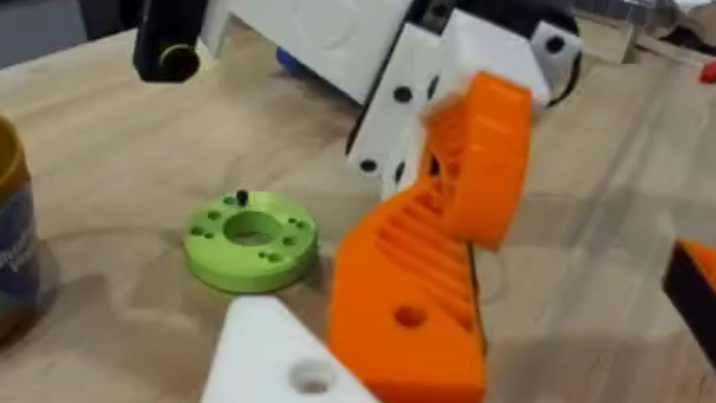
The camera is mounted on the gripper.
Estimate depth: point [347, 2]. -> About 11 in
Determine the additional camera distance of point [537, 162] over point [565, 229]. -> About 3 in
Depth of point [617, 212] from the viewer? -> About 20 in
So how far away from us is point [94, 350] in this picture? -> About 14 in
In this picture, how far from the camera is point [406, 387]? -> About 4 in
